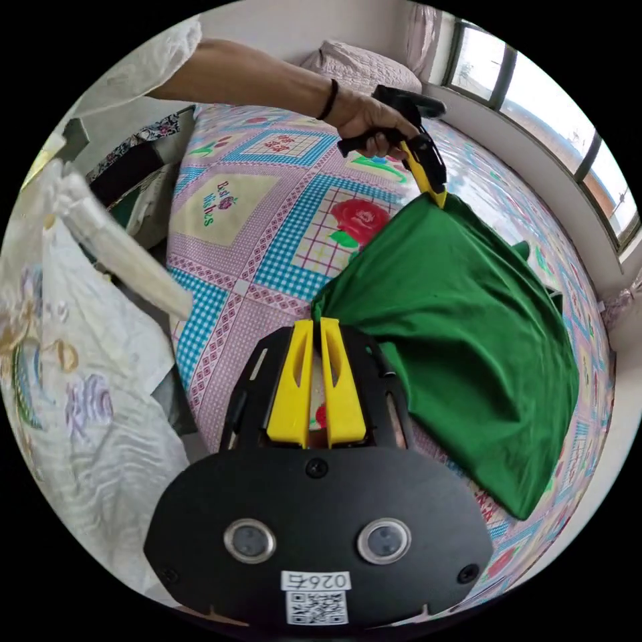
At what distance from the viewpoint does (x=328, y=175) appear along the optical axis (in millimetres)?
297

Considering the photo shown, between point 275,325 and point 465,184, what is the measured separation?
628 millimetres

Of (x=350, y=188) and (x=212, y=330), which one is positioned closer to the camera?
(x=212, y=330)

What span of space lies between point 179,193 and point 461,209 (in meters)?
0.575

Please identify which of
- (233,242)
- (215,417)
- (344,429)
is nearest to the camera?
(344,429)

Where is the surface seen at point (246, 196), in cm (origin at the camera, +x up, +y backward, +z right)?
(23.1, -27.4, -13.6)

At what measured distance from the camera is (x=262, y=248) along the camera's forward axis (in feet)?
0.780

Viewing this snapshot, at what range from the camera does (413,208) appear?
0.233 m

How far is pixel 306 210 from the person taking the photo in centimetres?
26.1

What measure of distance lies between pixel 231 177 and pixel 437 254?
0.418 metres

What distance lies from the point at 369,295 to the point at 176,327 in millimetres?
246

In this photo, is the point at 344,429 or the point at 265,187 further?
the point at 265,187

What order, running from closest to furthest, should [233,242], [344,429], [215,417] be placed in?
[344,429] < [215,417] < [233,242]

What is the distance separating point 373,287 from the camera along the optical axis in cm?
20.2

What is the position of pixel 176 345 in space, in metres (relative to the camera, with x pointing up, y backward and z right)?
(-0.024, -0.198, -0.186)

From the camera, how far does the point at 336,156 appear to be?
333 mm

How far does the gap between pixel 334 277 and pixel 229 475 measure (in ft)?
0.705

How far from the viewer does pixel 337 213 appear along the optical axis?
0.851ft

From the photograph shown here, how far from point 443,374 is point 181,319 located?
32.1 centimetres

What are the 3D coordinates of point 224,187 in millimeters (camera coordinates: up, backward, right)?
(277, -286, -196)

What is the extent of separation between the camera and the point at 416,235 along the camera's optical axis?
0.733ft

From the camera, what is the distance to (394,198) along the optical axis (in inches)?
11.15

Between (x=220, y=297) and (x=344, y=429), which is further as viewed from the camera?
(x=220, y=297)
